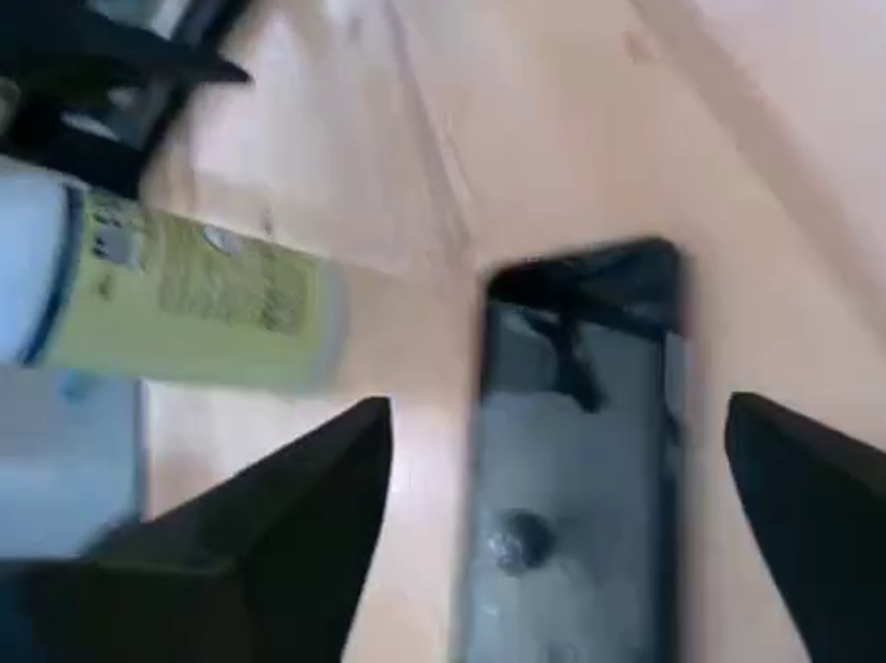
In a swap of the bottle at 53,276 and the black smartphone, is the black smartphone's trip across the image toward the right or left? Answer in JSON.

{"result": "left"}

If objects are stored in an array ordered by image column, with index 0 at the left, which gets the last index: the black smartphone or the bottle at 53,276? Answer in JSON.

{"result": "the black smartphone"}

